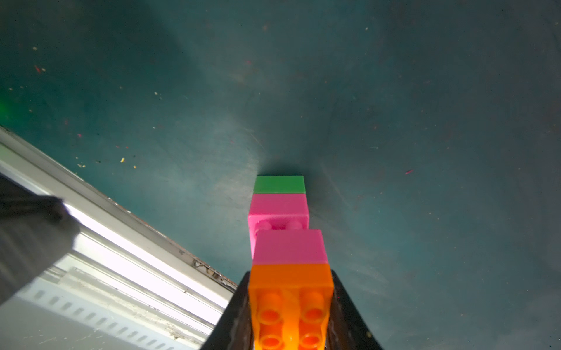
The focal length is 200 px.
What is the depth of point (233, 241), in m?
0.162
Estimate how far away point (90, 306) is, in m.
0.187
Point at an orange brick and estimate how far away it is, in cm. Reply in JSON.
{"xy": [289, 281], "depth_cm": 6.9}
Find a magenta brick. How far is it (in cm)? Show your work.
Position in the image: (289, 247)
Edges: (254, 247), (324, 246)
Apparent size = √((324 - 254)² + (247 - 246)²) = 70 px
Actual size ≈ 2.9 cm
Distance from the camera = focal length · actual size / apparent size = 200 · 2.9 / 70 = 8.3 cm
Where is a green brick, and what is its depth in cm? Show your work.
Position in the image: (280, 184)
Edges: (254, 184), (304, 184)
Apparent size = 304 - 254 = 50 px
Actual size ≈ 3.2 cm
Distance from the camera = focal length · actual size / apparent size = 200 · 3.2 / 50 = 12.8 cm
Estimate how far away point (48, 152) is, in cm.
12.3
